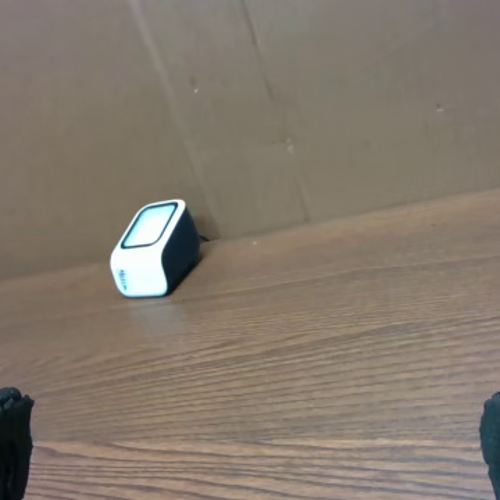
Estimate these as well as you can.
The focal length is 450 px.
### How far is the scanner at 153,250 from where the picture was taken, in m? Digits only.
0.575

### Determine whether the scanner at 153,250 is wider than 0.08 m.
yes

